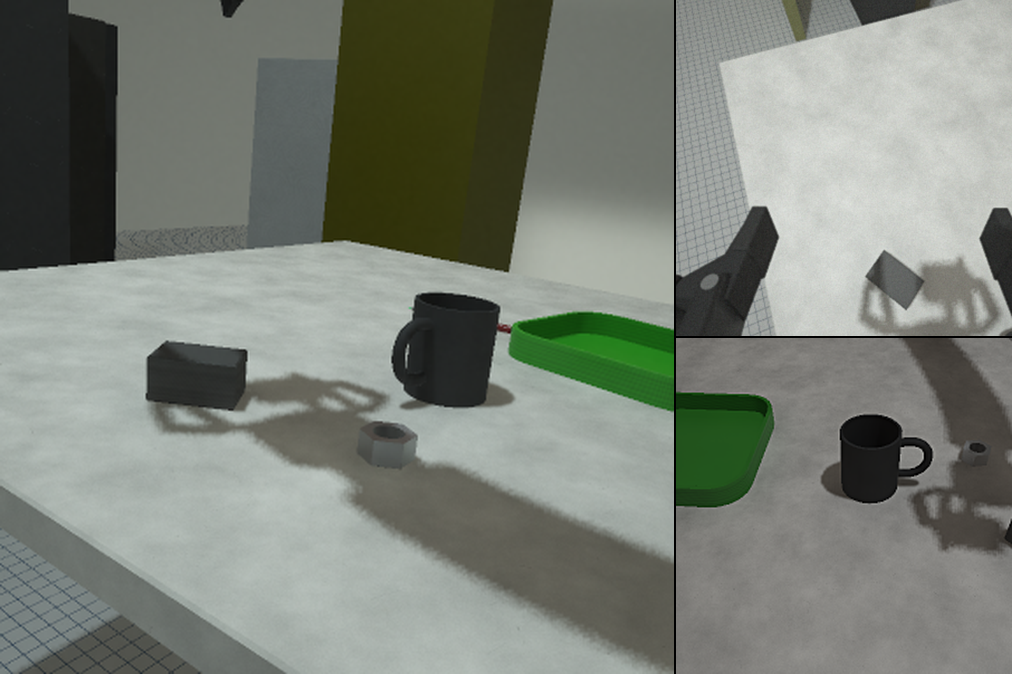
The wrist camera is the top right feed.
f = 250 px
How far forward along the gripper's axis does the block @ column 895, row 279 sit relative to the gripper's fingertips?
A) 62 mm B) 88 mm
B

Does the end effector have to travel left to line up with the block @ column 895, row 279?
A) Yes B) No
B

